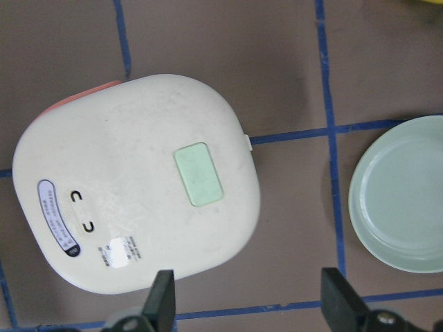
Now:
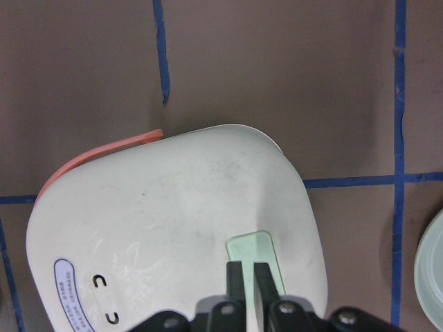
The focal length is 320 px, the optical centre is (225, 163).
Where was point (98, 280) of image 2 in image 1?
[75, 195]
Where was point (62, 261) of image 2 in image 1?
[44, 181]
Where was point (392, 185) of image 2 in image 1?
[326, 136]
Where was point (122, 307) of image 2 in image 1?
[95, 216]
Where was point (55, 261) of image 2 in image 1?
[38, 182]
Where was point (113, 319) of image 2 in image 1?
[89, 228]
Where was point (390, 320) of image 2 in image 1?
[336, 256]
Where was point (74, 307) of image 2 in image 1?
[56, 220]
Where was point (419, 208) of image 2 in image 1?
[350, 154]
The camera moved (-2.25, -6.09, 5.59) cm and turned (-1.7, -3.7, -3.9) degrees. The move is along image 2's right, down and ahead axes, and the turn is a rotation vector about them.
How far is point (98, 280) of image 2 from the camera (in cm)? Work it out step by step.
Match in image 1: (75, 195)
Lens distortion: small
Without the rotation = (75, 195) rotated by (1.7, 3.7, 3.9) degrees = (98, 175)
Parallax in y = 175 - 280 = -105 px
Pixels from centre = 175 - 163 = 12 px
Depth = (focal length · move down - pixels from centre · move ahead) / parallax = (320 · (-6.09) - 12 · 5.59) / (-105) = (-1948.8 - 67.08) / (-105) = -2015.88 / (-105) = 19.2 cm
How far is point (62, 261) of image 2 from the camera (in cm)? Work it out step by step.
Match in image 1: (44, 181)
Lens distortion: small
Without the rotation = (44, 181) rotated by (1.7, 3.7, 3.9) degrees = (70, 160)
Parallax in y = 160 - 261 = -101 px
Pixels from centre = 160 - 163 = -3 px
Depth = (focal length · move down - pixels from centre · move ahead) / parallax = (320 · (-6.09) - (-3) · 5.59) / (-101) = (-1948.8 - (-16.77)) / (-101) = -1932.03 / (-101) = 19.1 cm
